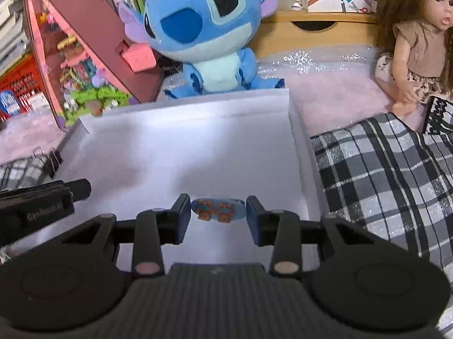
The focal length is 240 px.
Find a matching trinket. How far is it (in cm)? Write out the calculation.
Pixel: (218, 211)
Endpoints: (218, 198), (218, 222)
Size in the image = 222 - 198 = 24 px
True size ≈ 1.4 cm
Distance = focal length * true size / size in the image = 240 * 1.4 / 24 = 14.0 cm
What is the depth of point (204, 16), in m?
0.214
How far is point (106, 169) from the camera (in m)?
0.258
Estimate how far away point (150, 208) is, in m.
0.213
